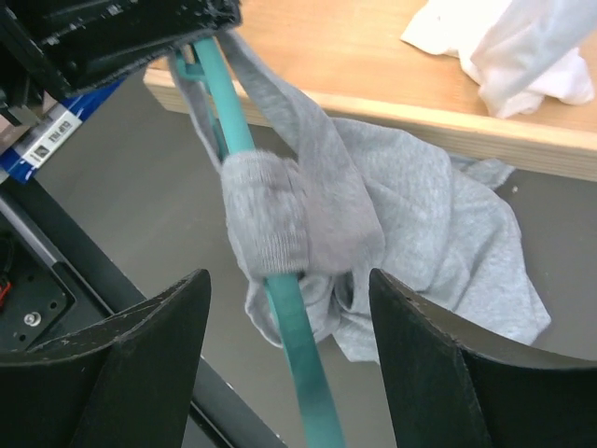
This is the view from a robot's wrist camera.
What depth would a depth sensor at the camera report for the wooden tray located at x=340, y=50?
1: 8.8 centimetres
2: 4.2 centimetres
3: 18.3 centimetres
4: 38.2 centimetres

4

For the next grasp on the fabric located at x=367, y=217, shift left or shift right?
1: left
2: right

2

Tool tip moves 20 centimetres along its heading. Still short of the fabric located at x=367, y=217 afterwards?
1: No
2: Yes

1

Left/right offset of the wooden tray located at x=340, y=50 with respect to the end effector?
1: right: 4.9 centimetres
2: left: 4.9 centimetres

1

